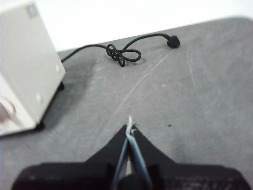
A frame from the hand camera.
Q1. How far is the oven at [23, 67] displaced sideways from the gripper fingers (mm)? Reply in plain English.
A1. 179 mm to the left or so.

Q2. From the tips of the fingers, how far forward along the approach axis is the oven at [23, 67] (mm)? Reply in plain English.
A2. The oven at [23, 67]: 186 mm.

